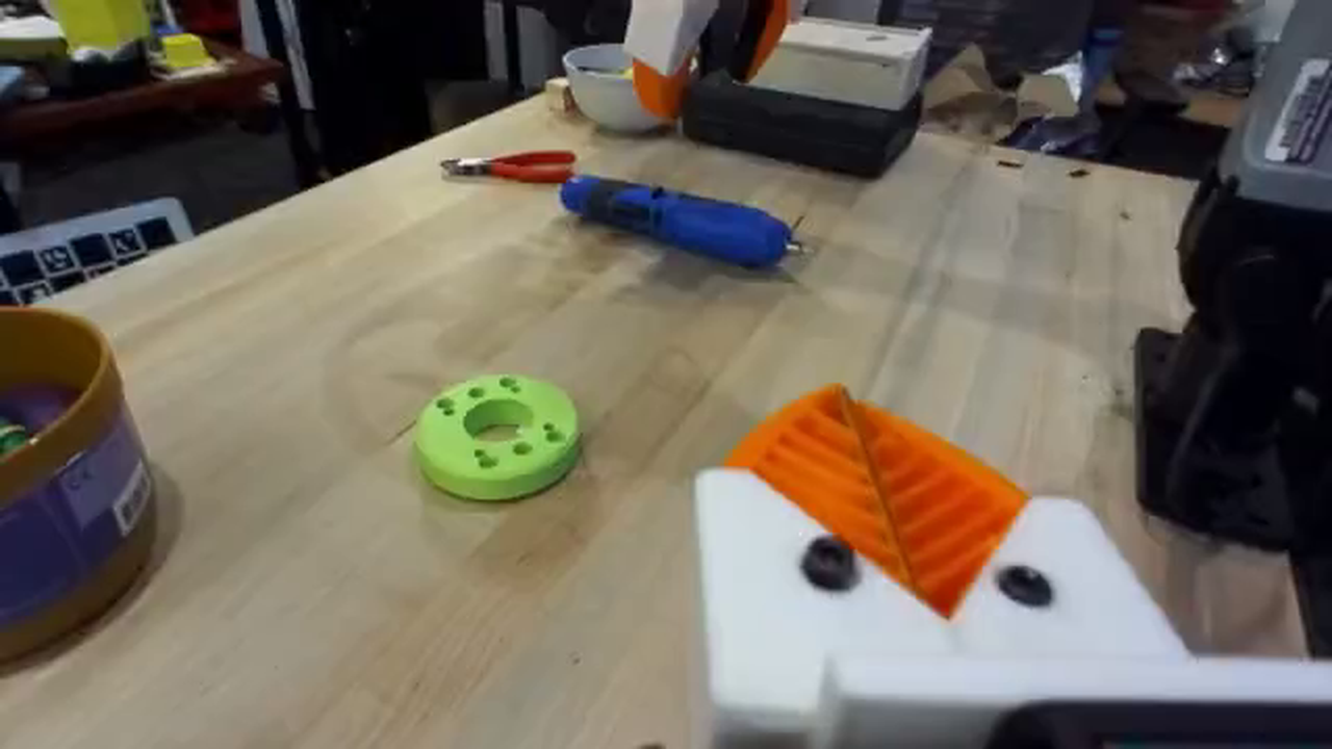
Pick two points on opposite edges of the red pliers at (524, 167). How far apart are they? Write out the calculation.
Physical span ≈ 12.5 cm
Edge pixels: (444, 167), (571, 167)
Span in the image = 571 − 444 = 127 px
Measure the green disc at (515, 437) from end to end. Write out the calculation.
Physical span ≈ 8.5 cm
Edge pixels: (415, 437), (577, 437)
Span in the image = 577 − 415 = 162 px
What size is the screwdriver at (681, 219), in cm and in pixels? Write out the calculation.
Physical span ≈ 21.1 cm
Edge pixels: (563, 190), (801, 250)
Span in the image = √((801 − 563)² + (250 − 190)²) = 245 px
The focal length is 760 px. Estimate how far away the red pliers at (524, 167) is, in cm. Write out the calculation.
Distance = focal length × physical span ÷ span in the image = 760 × 12.5 ÷ 127 = 74.8 cm
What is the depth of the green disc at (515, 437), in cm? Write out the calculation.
Distance = focal length × physical span ÷ span in the image = 760 × 8.5 ÷ 162 = 39.9 cm
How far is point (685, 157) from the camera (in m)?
0.81
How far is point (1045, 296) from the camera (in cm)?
59.2
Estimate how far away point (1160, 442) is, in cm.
43.4
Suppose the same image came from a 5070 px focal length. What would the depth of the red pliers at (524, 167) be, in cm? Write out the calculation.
Distance = focal length × physical span ÷ span in the image = 5070 × 12.5 ÷ 127 = 499.0 cm
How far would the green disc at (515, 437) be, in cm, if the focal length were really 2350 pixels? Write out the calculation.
Distance = focal length × physical span ÷ span in the image = 2350 × 8.5 ÷ 162 = 123.3 cm
